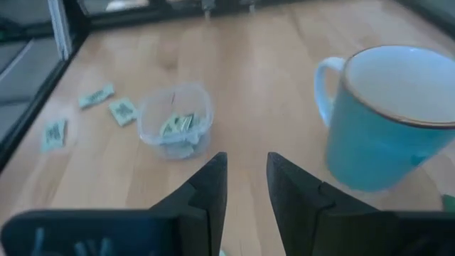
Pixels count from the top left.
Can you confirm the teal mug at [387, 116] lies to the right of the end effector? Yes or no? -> yes
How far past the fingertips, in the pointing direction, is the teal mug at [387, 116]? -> roughly 5.1 centimeters
